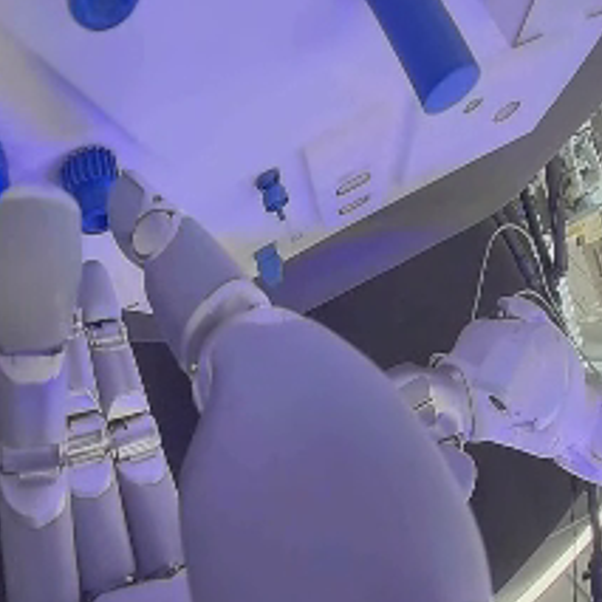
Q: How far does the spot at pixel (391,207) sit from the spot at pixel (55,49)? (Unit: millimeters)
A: 333 mm
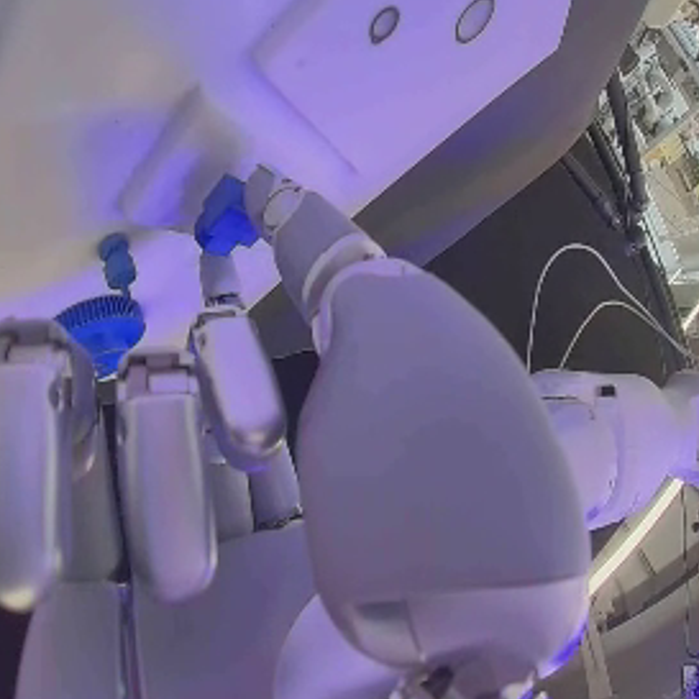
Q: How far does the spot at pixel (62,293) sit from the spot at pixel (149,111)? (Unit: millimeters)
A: 90 mm
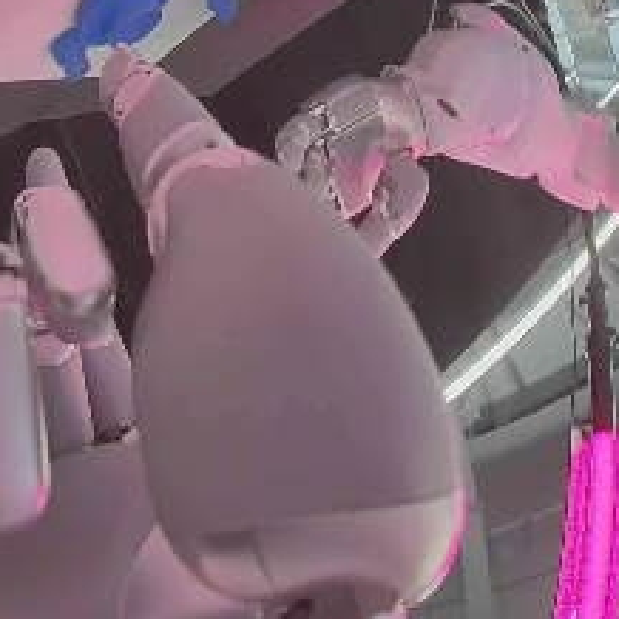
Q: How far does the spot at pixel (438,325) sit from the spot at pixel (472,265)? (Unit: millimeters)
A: 197 mm
